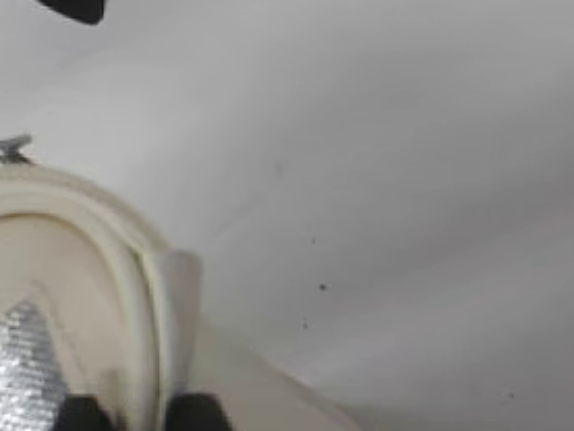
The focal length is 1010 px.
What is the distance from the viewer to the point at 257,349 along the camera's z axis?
0.22 m

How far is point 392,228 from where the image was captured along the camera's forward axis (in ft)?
0.72

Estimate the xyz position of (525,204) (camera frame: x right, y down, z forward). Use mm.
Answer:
(47, -2, 213)

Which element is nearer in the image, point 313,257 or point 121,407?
point 121,407

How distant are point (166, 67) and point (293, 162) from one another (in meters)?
0.05

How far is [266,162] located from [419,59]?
41 millimetres

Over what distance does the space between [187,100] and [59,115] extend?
0.04 m

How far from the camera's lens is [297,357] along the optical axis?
0.710 feet

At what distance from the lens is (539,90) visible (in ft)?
0.73

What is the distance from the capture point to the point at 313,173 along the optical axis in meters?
0.23

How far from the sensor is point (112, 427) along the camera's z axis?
10.8 centimetres

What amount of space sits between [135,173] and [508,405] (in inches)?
4.15

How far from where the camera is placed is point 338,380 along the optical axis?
0.693 ft

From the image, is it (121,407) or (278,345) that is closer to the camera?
(121,407)

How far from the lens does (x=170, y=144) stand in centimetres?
25.0

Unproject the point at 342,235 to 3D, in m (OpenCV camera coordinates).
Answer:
(0.012, 0.004, 0.224)

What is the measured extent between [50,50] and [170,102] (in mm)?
45

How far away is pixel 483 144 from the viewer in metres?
0.22

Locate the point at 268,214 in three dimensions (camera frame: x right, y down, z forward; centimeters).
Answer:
(-0.4, 0.0, 23.2)

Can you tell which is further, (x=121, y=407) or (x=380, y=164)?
(x=380, y=164)
